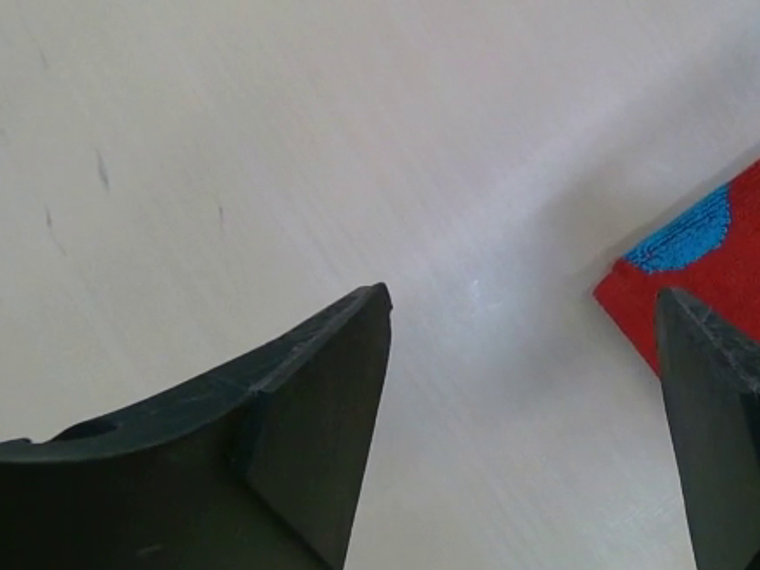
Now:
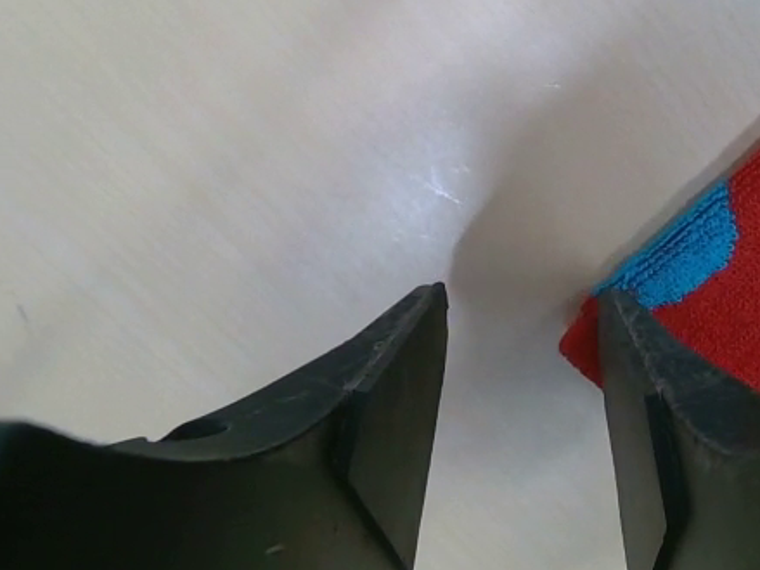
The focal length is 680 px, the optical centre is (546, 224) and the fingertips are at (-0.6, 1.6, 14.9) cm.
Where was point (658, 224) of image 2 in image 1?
[675, 213]
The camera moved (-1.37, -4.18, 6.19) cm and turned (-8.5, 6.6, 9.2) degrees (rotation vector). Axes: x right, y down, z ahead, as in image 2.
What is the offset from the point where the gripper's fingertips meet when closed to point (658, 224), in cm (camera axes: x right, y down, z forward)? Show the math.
Match in image 1: (675, 213)
Lens distortion: small
Corrected for the turn = (675, 213) rotated by (8.5, -6.6, -9.2) degrees = (585, 98)
Shift in y = 98 − 224 = -126 px
Pixels from centre = 98 − 224 = -126 px
Depth = (focal length × move down − pixels from centre × move ahead) ÷ shift = (680 × (-4.18) − (-126) × 6.19) ÷ (-126) = (-2842.4 − (-779.94)) ÷ (-126) = -2062.46 ÷ (-126) = 16.4 cm
Right of the camera = (x − centre x) × depth ÷ focal length = (658 − 546) × 16.4 ÷ 680 = 2.7 cm
Down from the camera = (y − centre y) × depth ÷ focal length = (224 − 224) × 16.4 ÷ 680 = 0.0 cm
Offset = (right, down, depth) − fingertips = (2.7, 0.0, 16.4) − (-0.6, 1.6, 14.9) = (3.3, -1.6, 1.5) cm
Between the fingers? no
